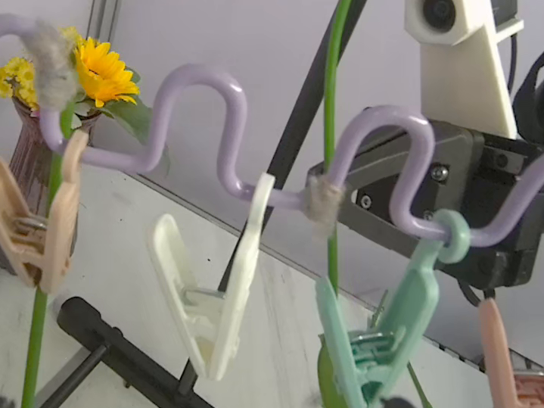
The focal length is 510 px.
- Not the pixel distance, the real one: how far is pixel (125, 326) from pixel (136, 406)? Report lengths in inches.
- About 4 inches apart.
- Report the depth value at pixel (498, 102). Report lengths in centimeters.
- 27 centimeters.
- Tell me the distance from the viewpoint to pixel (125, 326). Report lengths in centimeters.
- It's roughly 59 centimeters from the lens.
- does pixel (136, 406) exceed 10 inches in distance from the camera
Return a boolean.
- True
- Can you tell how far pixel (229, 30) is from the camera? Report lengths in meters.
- Around 0.71 meters.
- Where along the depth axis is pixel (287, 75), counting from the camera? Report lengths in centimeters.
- Around 72 centimeters.
